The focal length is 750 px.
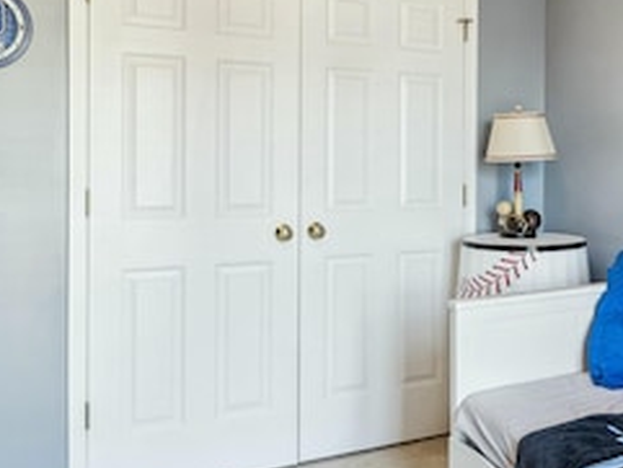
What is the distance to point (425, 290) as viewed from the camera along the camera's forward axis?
3.08 metres

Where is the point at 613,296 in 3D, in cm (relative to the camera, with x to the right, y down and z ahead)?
(92, 19, 214)

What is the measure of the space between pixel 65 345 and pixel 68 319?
3.3 inches

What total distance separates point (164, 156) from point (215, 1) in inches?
22.8

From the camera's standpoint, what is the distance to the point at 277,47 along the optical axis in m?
2.79

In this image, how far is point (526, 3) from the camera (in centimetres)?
313

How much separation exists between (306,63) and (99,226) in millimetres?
929

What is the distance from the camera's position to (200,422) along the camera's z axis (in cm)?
283

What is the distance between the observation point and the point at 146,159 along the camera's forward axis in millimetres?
2681

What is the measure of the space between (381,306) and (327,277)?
265 millimetres

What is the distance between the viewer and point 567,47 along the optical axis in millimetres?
3015

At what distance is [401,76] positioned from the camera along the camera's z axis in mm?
2963

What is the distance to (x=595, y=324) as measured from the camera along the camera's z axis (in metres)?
2.15

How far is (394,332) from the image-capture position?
3.06 meters

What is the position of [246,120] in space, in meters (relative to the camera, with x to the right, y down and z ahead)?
(-0.21, -0.42, 2.78)

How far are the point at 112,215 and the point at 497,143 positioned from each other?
4.66ft

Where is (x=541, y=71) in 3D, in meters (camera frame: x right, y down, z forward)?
(1.04, -0.73, 3.18)

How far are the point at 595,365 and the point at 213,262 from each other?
1386 mm
